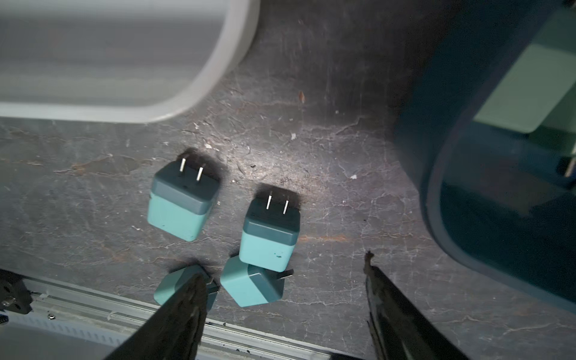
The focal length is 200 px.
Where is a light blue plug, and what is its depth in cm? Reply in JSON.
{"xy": [255, 286], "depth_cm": 17.2}
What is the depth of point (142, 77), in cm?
13.7
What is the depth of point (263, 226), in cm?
14.5
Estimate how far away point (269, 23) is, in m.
0.118
